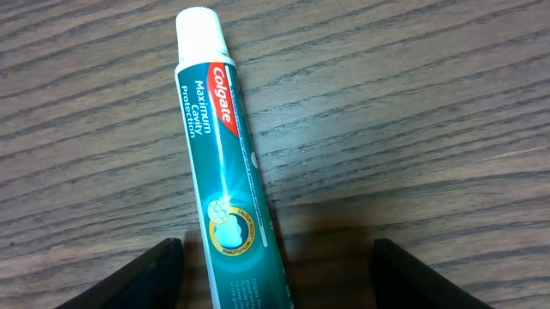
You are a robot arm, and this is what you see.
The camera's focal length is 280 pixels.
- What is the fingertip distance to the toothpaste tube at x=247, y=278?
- around 0.5 inches
